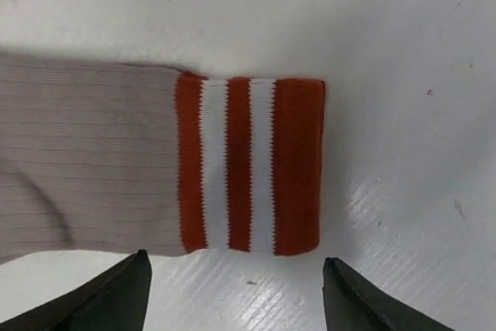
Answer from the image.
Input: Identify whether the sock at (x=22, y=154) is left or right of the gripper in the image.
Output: Left.
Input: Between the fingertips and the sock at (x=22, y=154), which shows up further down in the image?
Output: The fingertips.
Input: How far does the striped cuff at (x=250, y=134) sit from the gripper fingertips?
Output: Approx. 5.2 cm.
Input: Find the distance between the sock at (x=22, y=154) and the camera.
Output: Approx. 18.8 cm.
